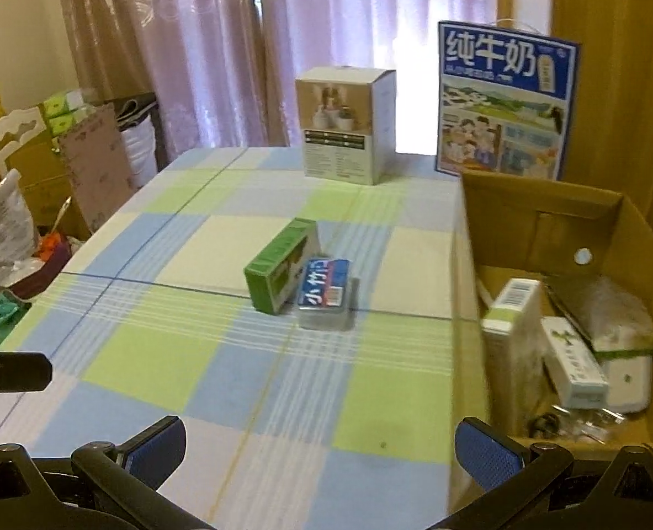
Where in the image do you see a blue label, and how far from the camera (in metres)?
(326,296), 0.440 metres

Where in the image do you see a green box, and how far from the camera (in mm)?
[280,272], 457 mm

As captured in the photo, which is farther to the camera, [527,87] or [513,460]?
[527,87]

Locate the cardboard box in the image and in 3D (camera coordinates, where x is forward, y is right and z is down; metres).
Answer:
(614, 204), at (0.404, 0.342, -0.084)

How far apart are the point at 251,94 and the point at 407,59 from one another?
63.3 cm

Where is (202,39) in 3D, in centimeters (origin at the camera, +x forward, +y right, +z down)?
(147.0, -49.6, -94.6)

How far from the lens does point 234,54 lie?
1.49 meters

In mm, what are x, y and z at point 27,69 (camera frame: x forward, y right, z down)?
(1444, -1411, -1009)

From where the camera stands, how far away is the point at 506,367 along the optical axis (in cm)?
26.2

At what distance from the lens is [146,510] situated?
5.7cm

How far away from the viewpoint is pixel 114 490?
0.201 ft

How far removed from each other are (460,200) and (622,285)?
229 millimetres

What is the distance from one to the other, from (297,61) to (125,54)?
84.8 cm

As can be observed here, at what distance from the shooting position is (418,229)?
1.918ft

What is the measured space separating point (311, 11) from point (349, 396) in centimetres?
150.1

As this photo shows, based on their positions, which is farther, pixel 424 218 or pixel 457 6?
pixel 457 6

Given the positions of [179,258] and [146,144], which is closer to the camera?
[179,258]

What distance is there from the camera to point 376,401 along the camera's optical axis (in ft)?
1.19

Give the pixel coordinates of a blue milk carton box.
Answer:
[503, 103]

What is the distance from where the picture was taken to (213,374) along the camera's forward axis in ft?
1.31

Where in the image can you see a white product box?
[347, 124]

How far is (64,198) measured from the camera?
45.56 inches
